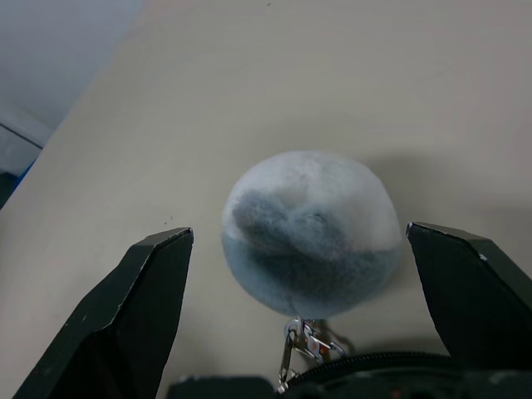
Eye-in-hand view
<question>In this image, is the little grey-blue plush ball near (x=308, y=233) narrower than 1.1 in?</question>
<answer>no</answer>
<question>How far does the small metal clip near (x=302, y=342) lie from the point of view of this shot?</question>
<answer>5.7 in</answer>
